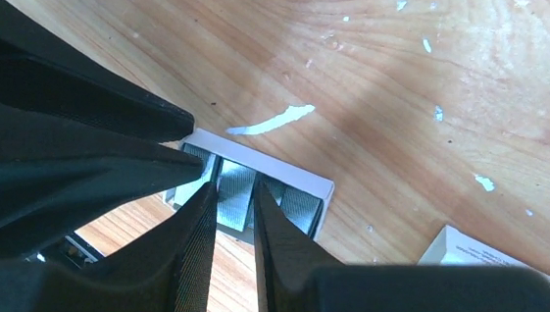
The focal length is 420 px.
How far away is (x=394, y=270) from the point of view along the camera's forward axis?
0.034 metres

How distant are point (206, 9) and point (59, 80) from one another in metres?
0.056

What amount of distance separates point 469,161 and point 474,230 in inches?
0.95

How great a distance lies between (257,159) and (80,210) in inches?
2.40

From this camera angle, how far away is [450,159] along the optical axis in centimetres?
13.5

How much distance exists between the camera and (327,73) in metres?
0.136

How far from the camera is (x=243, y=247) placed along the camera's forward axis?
0.569 ft

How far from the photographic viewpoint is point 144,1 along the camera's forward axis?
0.145 metres

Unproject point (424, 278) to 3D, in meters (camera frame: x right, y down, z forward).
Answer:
(0.012, 0.009, 0.034)

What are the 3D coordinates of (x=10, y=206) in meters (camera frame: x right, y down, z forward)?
(-0.069, 0.013, 0.106)

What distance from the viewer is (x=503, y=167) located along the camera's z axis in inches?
5.16

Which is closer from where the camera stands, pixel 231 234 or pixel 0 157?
pixel 0 157

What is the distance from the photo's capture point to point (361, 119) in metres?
0.139

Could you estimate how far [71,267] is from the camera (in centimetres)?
21.7

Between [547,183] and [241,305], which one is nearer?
[547,183]

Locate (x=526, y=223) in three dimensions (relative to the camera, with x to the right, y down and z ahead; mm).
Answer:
(78, 21, 136)

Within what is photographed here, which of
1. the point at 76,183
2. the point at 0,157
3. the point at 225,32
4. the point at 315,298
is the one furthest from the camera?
the point at 225,32

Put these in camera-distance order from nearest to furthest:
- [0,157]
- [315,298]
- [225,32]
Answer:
[315,298]
[0,157]
[225,32]

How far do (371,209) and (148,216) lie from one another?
0.312 ft

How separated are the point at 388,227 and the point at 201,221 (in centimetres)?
7.1

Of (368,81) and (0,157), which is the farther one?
(368,81)

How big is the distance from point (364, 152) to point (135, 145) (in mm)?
74

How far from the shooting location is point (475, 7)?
11.7 cm
